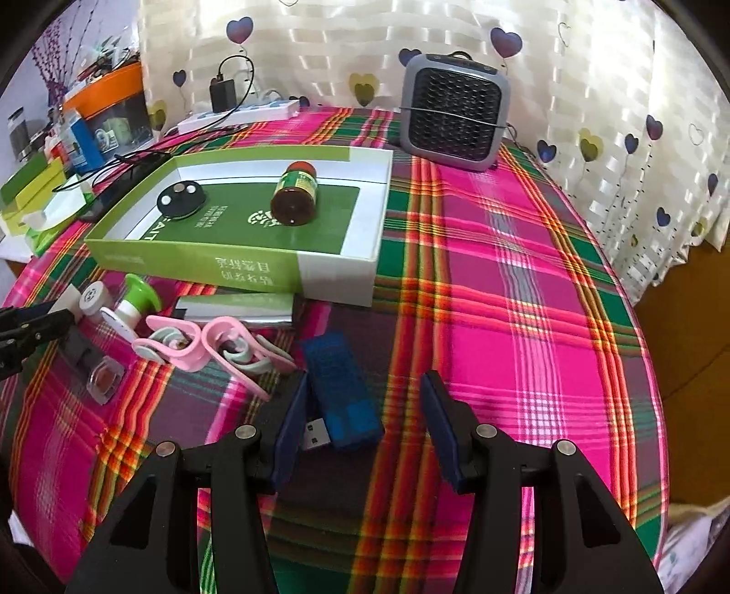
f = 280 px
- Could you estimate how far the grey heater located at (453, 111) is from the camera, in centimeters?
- Approx. 23.2 centimeters.
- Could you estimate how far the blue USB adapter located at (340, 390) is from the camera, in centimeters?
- Approx. 11.0 centimeters.
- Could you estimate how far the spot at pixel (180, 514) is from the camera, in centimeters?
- Approx. 4.5 centimeters.
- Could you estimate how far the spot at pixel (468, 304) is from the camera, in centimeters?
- Approx. 16.1 centimeters.
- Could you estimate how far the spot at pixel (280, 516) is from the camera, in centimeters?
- Approx. 8.8 centimeters.
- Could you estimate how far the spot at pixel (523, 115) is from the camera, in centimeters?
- Approx. 37.9 centimeters.
